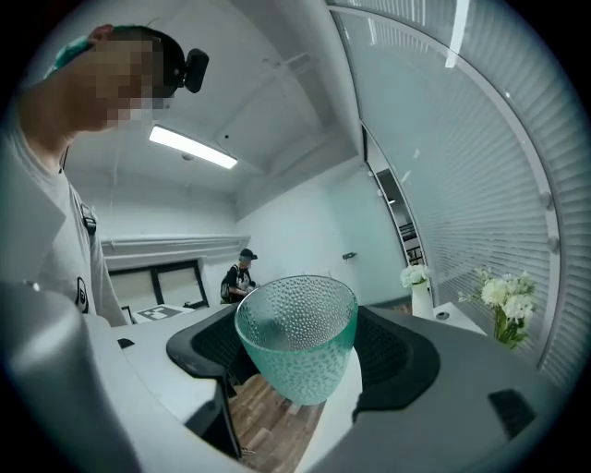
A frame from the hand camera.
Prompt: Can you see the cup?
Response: Yep

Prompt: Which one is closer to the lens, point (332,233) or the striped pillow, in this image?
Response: Striped pillow not found

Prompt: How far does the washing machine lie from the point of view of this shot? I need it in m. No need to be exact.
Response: No washing machine visible

